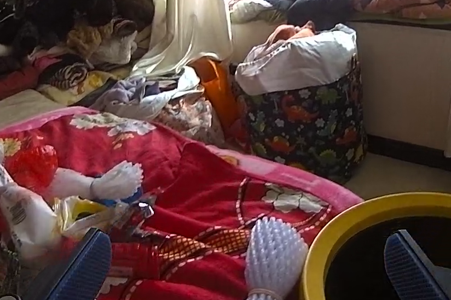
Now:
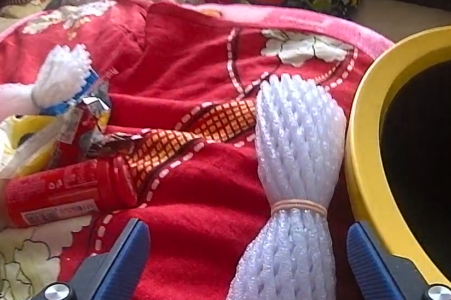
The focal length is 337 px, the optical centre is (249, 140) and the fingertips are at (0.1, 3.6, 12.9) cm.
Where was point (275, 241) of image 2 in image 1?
out of view
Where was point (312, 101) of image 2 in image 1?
[285, 236]
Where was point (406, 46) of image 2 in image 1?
[363, 206]
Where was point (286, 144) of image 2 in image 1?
[264, 258]
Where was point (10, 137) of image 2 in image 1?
[72, 210]
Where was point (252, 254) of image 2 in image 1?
out of view
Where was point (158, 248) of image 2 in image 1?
out of view
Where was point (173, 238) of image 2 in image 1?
out of view
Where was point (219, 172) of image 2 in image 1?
[219, 271]
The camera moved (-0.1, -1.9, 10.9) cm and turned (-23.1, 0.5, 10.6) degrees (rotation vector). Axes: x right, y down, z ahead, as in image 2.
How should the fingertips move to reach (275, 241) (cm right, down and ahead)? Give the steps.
In image 1: out of view, so can't triangulate
Depth ≈ 14.1 cm
Right of the camera ≈ 1.1 cm
Down from the camera ≈ 4.4 cm
Offset = (right, down, depth) - fingertips = (1.1, 4.4, 14.1) - (0.1, 3.6, 12.9) = (1.0, 0.8, 1.2) cm
Would the fingertips close on that exact spot? maybe
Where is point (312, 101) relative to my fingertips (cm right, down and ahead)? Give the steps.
In image 1: (285, 236)
Lens distortion: too large to triangulate
Depth ≈ 17.7 cm
Right of the camera = (x - centre x) × depth / focal length = (312 - 249) × 17.7 / 337 = 3.3 cm
Down from the camera = (y - centre y) × depth / focal length = (101 - 140) × 17.7 / 337 = -2.0 cm
Offset = (right, down, depth) - fingertips = (3.3, -2.0, 17.7) - (0.1, 3.6, 12.9) = (3.2, -5.6, 4.8) cm
Would the fingertips close on that exact spot? no
